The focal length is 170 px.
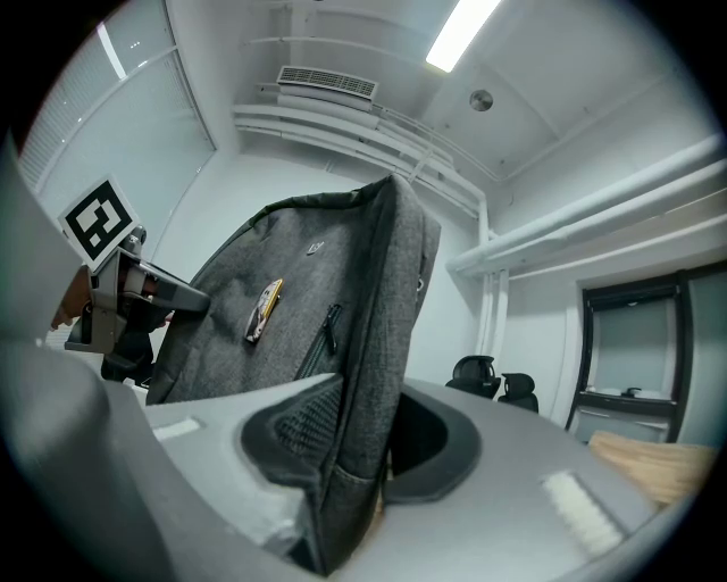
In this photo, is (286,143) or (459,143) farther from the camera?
(286,143)

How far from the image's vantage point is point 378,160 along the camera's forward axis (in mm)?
1489

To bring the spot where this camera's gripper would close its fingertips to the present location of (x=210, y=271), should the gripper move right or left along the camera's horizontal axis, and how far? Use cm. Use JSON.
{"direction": "left", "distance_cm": 19.0}

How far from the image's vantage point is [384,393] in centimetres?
8.2

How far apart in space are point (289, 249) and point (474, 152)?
2348mm

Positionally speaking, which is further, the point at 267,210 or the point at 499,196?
the point at 499,196

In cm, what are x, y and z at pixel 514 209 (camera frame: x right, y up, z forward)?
(153.9, 81.9, 134.2)

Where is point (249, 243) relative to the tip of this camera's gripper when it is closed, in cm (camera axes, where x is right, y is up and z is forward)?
(-15.1, 11.5, 9.9)

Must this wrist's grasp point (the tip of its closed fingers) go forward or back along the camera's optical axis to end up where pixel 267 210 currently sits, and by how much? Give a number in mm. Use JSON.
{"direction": "forward", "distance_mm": 122}

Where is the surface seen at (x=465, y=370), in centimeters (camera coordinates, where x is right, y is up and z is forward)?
(57.5, -46.3, 84.7)

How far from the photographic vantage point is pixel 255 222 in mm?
222

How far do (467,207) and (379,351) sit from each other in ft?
7.33

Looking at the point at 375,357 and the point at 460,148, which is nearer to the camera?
the point at 375,357

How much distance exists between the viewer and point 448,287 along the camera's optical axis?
5.905 ft

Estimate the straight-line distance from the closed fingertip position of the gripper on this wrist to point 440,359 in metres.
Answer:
1.88

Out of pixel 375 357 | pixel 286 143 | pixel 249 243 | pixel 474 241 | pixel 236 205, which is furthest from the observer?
pixel 474 241

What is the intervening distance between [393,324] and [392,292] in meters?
0.02

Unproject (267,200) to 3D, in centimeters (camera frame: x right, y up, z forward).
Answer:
(-93.9, 85.7, 142.4)

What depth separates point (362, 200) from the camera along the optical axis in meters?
0.18

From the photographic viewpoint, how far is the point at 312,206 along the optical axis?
215 mm

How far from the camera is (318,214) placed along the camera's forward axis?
206 millimetres

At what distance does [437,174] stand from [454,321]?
63.41 inches

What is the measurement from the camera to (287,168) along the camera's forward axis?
1.52m

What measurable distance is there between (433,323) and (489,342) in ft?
1.90

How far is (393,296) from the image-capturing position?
0.332 feet

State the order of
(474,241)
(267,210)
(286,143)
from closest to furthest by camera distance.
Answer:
(267,210), (286,143), (474,241)

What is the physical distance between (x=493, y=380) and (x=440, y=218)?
1.78 meters
